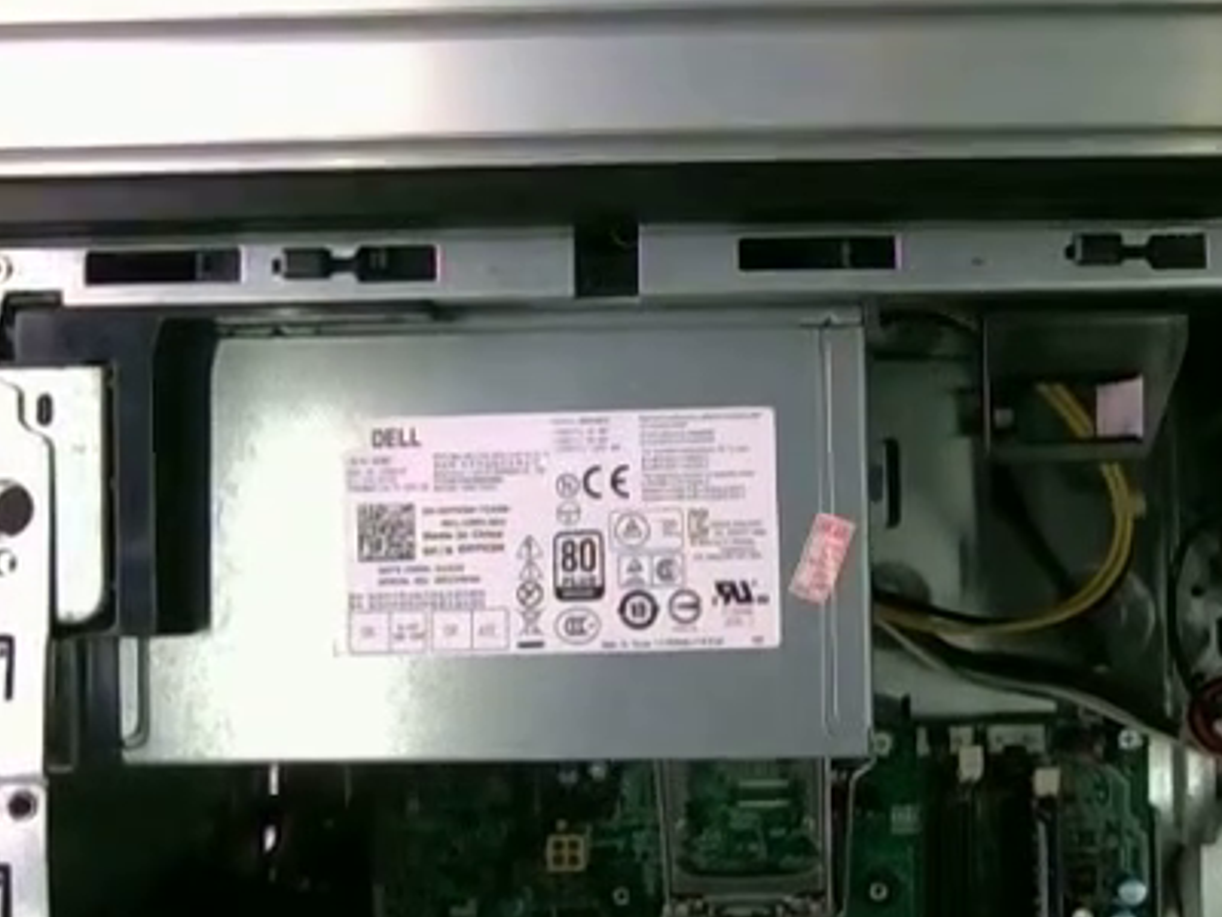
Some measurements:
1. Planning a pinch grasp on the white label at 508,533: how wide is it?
4.2 cm
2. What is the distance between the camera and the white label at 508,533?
21.4 cm
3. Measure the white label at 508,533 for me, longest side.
7.6 cm
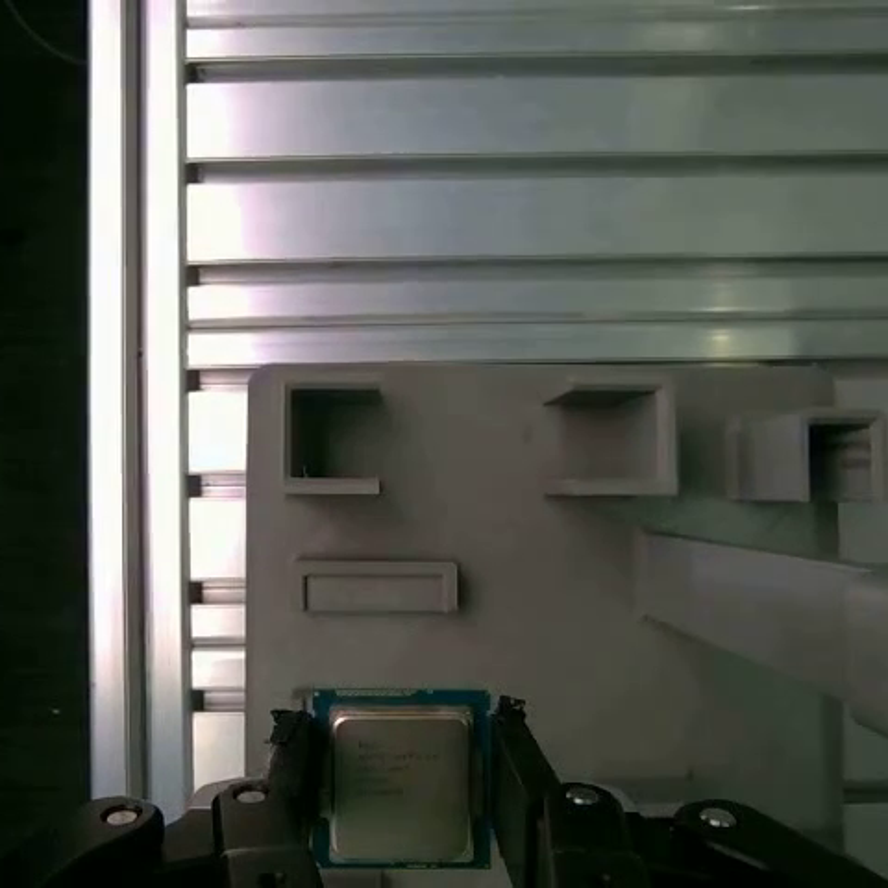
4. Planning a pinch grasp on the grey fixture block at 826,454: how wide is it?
2.9 cm
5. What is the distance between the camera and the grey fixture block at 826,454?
25.2 cm
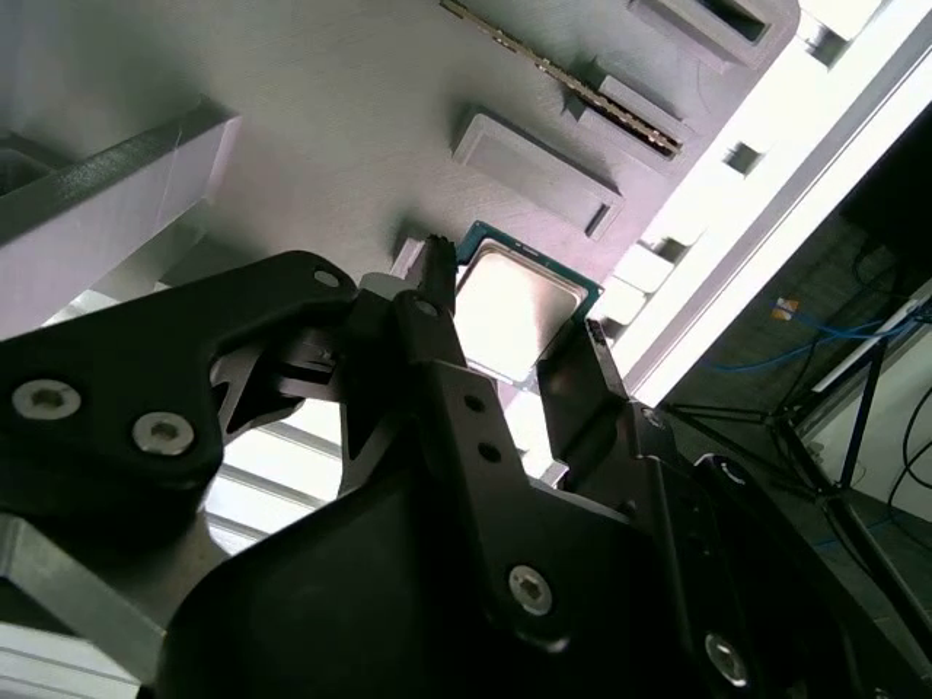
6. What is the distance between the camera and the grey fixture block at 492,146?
18.4 cm
